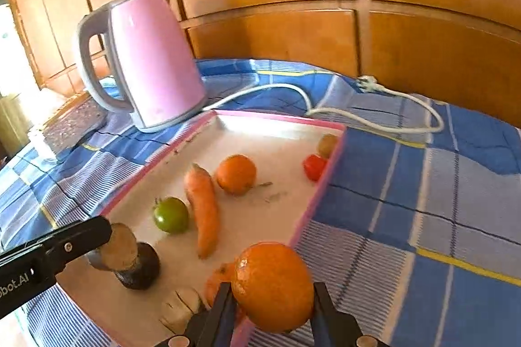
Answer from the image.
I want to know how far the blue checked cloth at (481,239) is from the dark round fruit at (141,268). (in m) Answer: About 0.295 meters, straight-line.
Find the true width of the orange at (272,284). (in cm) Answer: Approximately 3.0 centimeters.
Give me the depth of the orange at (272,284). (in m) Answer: Somewhere near 0.100 meters.
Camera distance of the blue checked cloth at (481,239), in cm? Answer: Somewhere near 20.1 centimeters.
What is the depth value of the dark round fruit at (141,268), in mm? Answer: About 201 millimeters.
